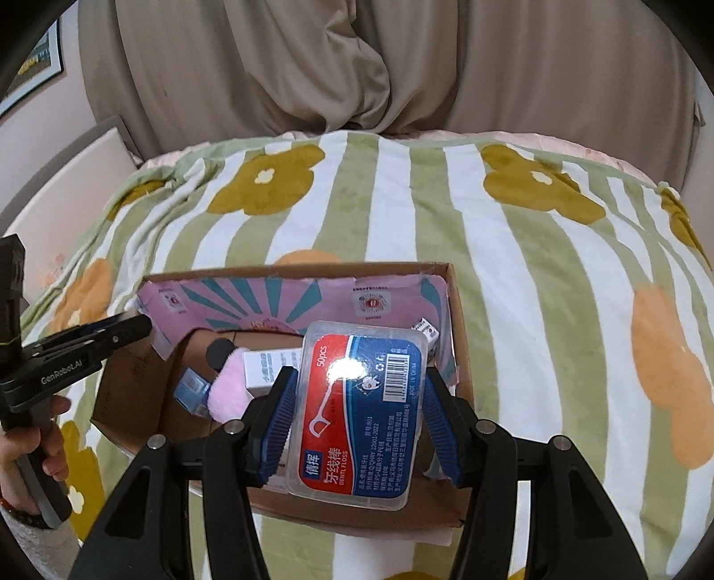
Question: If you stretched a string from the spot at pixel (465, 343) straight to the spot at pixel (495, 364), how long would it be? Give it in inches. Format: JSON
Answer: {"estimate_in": 4.3}

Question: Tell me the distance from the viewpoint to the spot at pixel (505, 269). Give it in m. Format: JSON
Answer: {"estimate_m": 0.287}

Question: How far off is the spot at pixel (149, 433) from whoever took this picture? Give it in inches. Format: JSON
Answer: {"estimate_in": 8.3}

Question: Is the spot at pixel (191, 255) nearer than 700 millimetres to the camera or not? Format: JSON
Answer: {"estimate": true}

